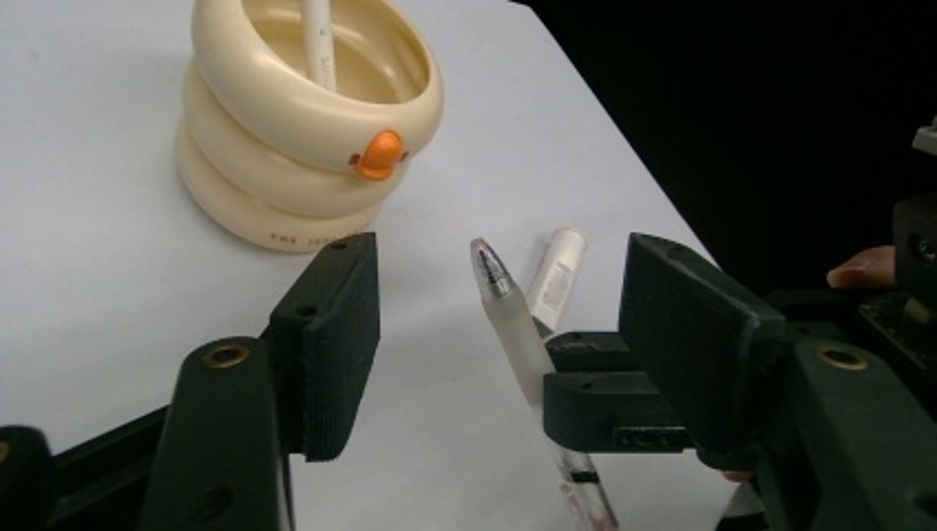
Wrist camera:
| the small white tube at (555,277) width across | 1 inch |
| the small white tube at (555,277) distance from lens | 12 inches |
